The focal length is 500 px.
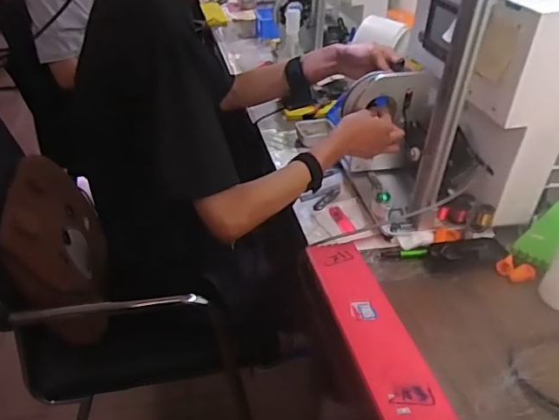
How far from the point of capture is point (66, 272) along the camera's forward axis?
2.890ft

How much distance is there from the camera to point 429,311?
29.41 inches

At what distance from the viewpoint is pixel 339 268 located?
0.790 metres

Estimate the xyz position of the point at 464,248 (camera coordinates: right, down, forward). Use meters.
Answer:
(0.280, 0.065, 0.836)

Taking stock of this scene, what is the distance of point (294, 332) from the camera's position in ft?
3.477

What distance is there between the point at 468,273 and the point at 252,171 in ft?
2.436

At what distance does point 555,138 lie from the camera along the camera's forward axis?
81.6cm

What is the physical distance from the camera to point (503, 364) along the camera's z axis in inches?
26.13

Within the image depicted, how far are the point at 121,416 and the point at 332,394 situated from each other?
58.7 centimetres

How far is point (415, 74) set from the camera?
0.936m

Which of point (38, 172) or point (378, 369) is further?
point (38, 172)

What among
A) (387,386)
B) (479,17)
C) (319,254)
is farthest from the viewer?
(319,254)

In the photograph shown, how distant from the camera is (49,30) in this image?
1.292 meters

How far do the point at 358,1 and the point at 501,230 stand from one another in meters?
0.772

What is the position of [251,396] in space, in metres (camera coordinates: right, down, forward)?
(-0.064, 0.426, 1.114)

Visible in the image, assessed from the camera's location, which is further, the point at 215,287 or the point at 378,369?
the point at 215,287

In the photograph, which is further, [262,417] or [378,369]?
[262,417]

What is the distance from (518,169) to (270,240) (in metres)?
0.427

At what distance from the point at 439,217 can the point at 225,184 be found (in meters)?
0.373

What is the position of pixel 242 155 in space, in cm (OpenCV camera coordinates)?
(-10.8, -14.6, 141.0)

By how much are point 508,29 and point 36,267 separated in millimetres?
794

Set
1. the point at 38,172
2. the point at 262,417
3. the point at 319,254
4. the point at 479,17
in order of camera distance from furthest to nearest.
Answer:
the point at 262,417, the point at 38,172, the point at 319,254, the point at 479,17

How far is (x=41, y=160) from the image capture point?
947 mm
